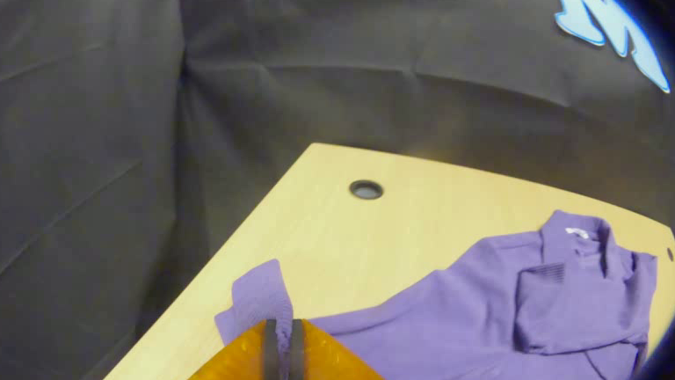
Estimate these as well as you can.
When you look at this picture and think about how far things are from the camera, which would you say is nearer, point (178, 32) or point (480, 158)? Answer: From the camera's viewpoint, the closer of point (178, 32) and point (480, 158) is point (480, 158).
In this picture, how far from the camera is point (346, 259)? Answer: From the lens, point (346, 259) is about 31.9 cm away.
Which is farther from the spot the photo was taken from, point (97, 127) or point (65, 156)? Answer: Checking point (97, 127) against point (65, 156), the farther from the camera turns out to be point (97, 127).
